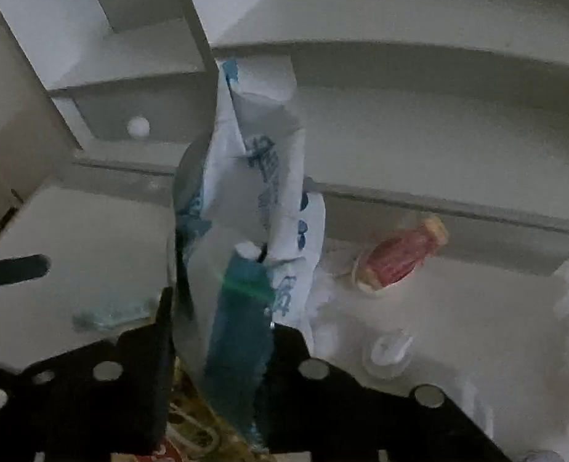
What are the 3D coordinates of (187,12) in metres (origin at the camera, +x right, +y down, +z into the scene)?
(-0.066, -0.163, 0.242)

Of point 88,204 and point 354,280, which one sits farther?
point 88,204

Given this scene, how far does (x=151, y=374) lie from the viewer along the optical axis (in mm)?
75

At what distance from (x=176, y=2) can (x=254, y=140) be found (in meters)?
0.37

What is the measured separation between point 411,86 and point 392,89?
0.02 m

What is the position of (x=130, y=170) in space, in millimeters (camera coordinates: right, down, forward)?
(-168, -66, 388)

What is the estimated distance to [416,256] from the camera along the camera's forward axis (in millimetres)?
234

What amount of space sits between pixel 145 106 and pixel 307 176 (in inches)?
7.32

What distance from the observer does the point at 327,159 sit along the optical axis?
0.34 meters

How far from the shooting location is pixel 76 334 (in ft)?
0.86

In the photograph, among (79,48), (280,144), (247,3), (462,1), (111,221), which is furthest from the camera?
(79,48)

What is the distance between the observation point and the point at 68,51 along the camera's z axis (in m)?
0.38

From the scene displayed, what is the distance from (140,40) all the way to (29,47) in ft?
0.45

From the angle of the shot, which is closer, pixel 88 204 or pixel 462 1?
pixel 462 1

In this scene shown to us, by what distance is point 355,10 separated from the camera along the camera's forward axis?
0.26 metres

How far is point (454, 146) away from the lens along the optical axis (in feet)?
1.05

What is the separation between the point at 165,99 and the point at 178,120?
28mm

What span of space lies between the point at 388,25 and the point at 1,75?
726 millimetres

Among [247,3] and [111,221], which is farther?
[111,221]

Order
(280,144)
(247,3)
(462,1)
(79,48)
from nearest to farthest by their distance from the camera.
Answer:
(280,144), (462,1), (247,3), (79,48)

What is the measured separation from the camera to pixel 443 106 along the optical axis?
14.13 inches

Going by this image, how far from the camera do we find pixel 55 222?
1.179ft

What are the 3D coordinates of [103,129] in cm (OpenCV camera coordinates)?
(-22.2, -12.7, 42.1)
